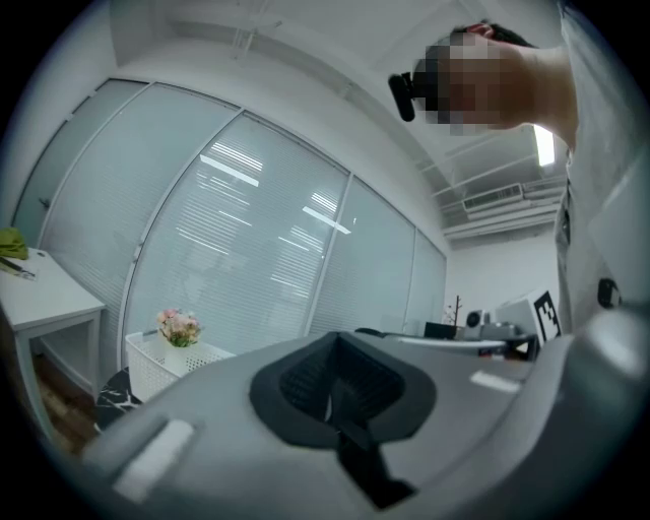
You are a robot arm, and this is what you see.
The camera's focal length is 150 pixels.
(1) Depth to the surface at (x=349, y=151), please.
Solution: 4.4 feet
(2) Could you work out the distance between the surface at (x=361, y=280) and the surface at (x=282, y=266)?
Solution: 2.0 feet
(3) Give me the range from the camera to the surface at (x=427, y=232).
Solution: 6.2 feet
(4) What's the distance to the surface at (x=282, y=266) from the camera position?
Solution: 3.0 feet
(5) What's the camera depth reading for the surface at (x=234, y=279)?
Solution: 2.5 feet
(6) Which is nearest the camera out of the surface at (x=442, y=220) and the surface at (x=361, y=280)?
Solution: The surface at (x=361, y=280)
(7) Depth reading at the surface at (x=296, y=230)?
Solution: 3.3 feet
